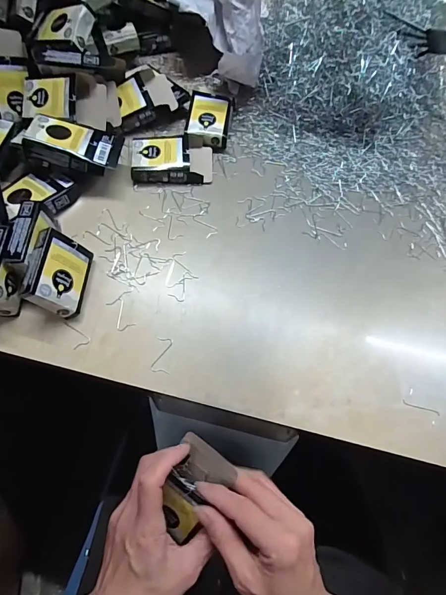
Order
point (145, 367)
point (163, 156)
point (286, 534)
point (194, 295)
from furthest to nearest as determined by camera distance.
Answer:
point (163, 156), point (194, 295), point (145, 367), point (286, 534)

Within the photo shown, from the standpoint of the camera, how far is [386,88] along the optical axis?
0.440 meters

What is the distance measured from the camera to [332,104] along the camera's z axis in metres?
0.472

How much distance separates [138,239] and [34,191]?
0.413 feet

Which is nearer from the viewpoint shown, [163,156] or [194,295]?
[194,295]

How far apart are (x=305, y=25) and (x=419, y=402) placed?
0.468 metres

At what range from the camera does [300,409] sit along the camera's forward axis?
34.9cm

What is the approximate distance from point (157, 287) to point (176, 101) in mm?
257

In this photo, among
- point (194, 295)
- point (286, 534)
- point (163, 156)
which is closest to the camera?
point (286, 534)

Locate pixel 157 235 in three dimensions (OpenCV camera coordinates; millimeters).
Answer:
(-76, -72, 421)

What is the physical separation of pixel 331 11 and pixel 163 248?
1.186 feet

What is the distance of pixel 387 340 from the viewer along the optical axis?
0.385m

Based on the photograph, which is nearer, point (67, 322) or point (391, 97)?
point (67, 322)

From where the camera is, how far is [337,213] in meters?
0.447

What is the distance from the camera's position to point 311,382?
0.362 m

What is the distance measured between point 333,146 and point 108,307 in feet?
1.180

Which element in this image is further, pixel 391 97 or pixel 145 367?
pixel 391 97

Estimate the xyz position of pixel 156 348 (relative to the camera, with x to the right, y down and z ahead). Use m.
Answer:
(-0.067, 0.051, 0.366)

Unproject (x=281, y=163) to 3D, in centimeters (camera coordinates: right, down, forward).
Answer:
(7.7, -17.5, 47.5)

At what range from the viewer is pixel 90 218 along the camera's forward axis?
424 millimetres

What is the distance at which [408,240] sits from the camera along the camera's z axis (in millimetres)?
436

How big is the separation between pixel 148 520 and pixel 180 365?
133 mm

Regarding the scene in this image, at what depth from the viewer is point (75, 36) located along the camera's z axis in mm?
427
